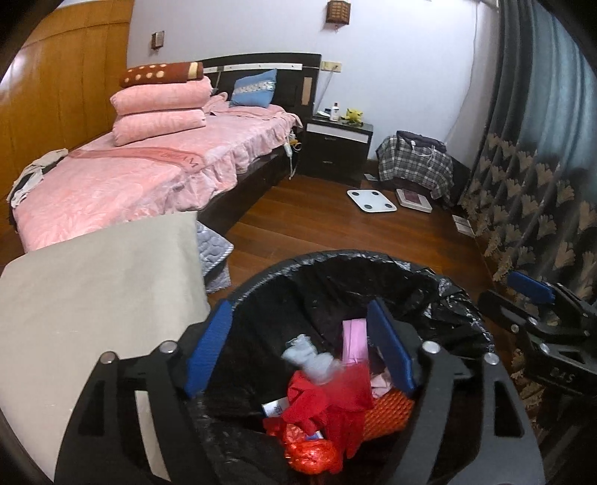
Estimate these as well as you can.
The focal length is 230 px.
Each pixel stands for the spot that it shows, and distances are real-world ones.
Tell me the distance between the spot at (488,260) and the spot at (321,409). A rough figure will do.
153cm.
What is the depth value of the spot at (288,174)? A rough figure will do.
173cm.
How far into the scene is the spot at (321,409), counting from the camera? A rough figure will do.
23cm.
